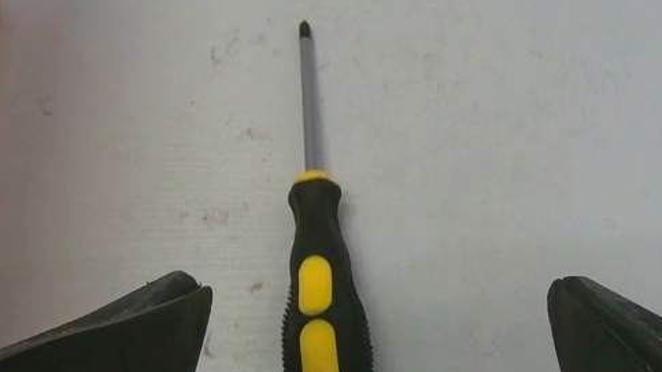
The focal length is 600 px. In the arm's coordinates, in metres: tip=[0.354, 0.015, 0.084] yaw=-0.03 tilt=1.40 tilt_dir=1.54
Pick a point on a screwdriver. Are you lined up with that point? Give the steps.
Screwdriver: at (326, 349)
Where the gripper would land if it went straight down: (373, 353)
Error right in the picture ≈ -0.015 m
Error up in the picture ≈ -0.001 m
Picture right, in the arm's axes = (cos(yaw), sin(yaw)) = (cos(-0.03), sin(-0.03)) = (1.000, -0.030)
Picture up, in the arm's axes = (-sin(yaw), cos(yaw)) = (0.030, 1.000)
Move = error right × picture right + error up × picture up = -0.015 × (1.000, -0.030) + (-0.001) × (0.030, 1.000) = (-0.015, -0.001) m
New position = tip + move = (0.354, 0.015) + (-0.015, -0.001) = (0.339, 0.014) m
Length of the move = √((-0.015)² + (-0.001)²) = 0.015 m
Lined up (within 0.02 m)? 0.015 < 0.02, so yes
